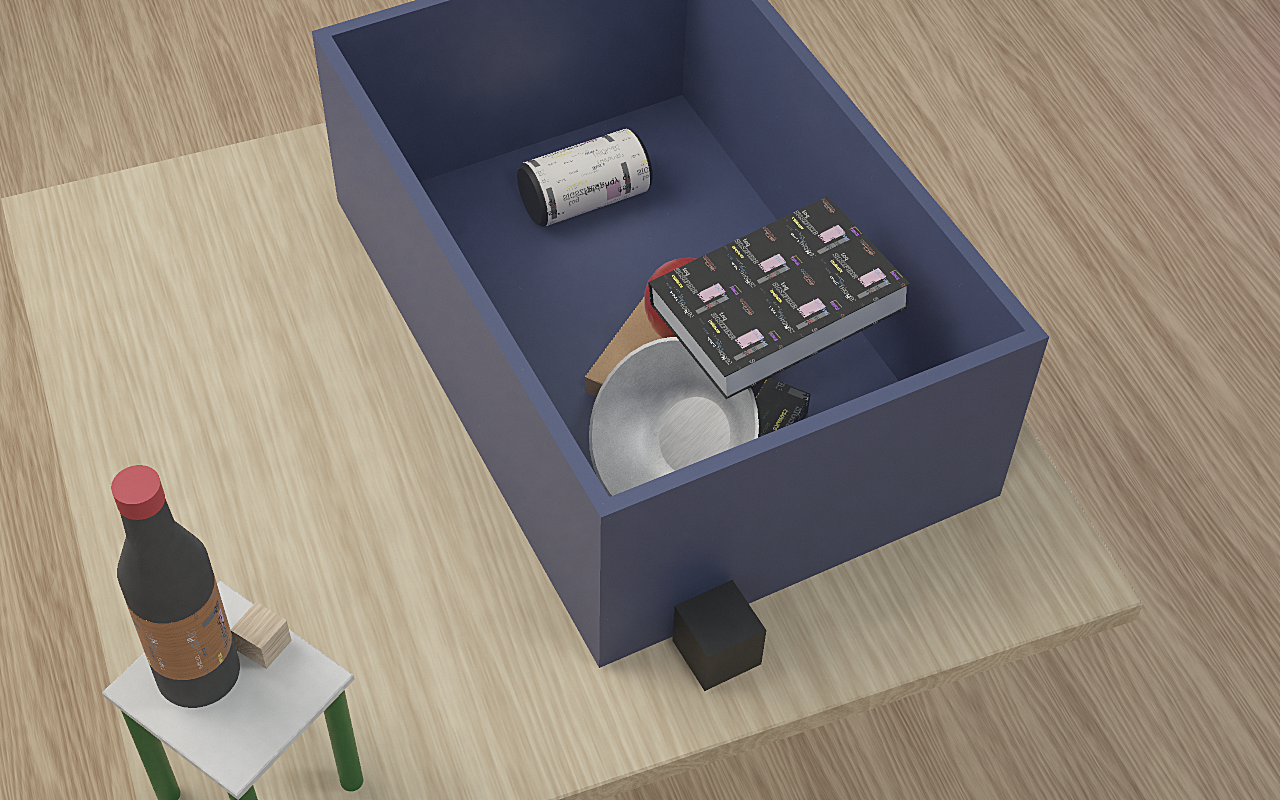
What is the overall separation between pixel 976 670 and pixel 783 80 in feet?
1.880

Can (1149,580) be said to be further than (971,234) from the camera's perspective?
No

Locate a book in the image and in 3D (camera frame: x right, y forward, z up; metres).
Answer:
(778, 296), at (0.116, 1.526, 0.087)

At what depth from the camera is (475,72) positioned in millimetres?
1777

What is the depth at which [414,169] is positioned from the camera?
1835 millimetres

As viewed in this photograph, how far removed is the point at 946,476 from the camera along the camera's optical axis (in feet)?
5.090

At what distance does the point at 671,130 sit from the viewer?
6.257ft

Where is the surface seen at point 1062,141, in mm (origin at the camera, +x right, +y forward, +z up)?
(653, 2811, 399)

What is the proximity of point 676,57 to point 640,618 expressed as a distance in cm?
67.8

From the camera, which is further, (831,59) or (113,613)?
(831,59)

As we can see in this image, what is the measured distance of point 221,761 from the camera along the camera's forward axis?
1268 mm

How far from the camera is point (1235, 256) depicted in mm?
2668

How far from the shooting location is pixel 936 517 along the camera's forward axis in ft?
5.252

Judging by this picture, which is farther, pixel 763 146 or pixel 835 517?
pixel 763 146

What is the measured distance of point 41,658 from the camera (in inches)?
86.91

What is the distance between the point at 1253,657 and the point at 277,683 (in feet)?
4.565

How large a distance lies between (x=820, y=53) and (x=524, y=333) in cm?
135.3

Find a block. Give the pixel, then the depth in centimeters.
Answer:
(718, 635), 146.9 centimeters

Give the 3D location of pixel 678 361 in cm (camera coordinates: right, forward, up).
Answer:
(3.3, 157.9, 3.3)
